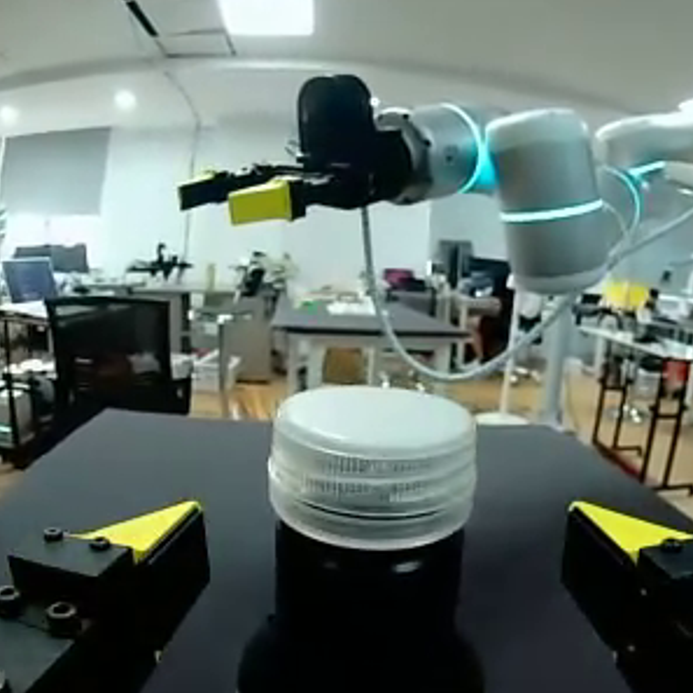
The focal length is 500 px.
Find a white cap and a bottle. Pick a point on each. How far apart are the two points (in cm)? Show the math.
White cap: at (372, 467), depth ≈ 7.4 cm
Bottle: at (362, 680), depth ≈ 7.7 cm
Offset in the image plane ≈ 4.6 cm
Depth offset = 7.7 - 7.4 = 0.3 cm
Straight-line distance = sqrt(offset in the image plane^2 + depth offset^2) = sqrt(4.6^2 + 0.3^2) = 4.6 cm
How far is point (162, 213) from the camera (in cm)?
399.0
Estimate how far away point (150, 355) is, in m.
1.592
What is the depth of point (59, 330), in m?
1.444
